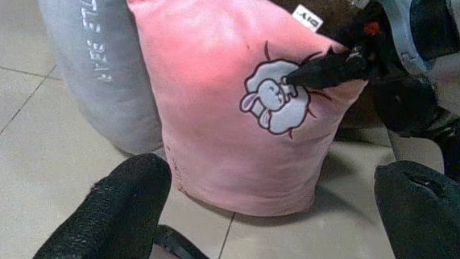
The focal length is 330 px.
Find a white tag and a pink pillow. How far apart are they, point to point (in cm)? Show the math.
White tag: at (304, 16), depth: about 31.7 cm
Pink pillow: at (247, 137), depth: about 40.0 cm
Difference across the image: about 12.7 cm
Depth difference = 40.0 - 31.7 = 8.3 cm
Distance = sqrt(difference across the image^2 + depth difference^2) = sqrt(12.7^2 + 8.3^2) = 15.2 cm
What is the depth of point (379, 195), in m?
0.101
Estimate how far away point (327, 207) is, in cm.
59.5
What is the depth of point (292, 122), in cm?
37.7
